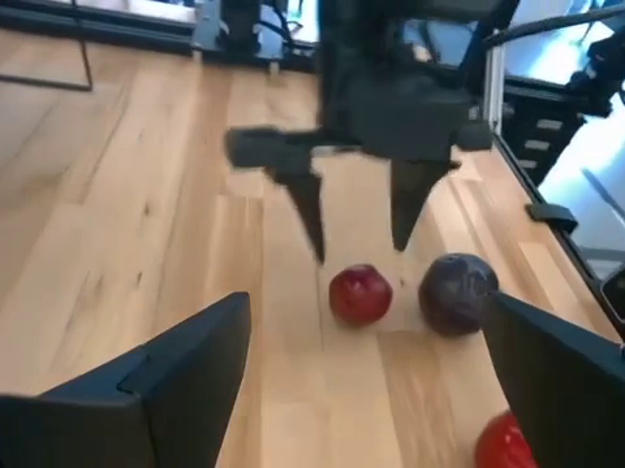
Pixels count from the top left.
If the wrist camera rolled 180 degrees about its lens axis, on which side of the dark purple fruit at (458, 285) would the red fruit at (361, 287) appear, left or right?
Right
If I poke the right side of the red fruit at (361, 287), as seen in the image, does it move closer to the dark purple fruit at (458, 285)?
No
